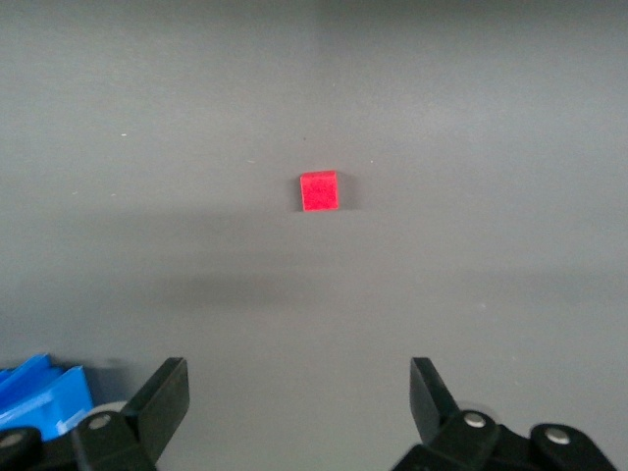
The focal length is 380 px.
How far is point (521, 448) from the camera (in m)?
0.099
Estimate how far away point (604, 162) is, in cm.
40.5
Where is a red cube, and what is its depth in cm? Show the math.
Pixel: (319, 185)
Opposite edges: (318, 172), (321, 210)
Size in pixels = sqrt((321 - 318)^2 + (210 - 172)^2) = 38 px
Physical size: about 4.0 cm
Depth = focal length * physical size / size in pixels = 380 * 4.0 / 38 = 40.0 cm
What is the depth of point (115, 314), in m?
0.468
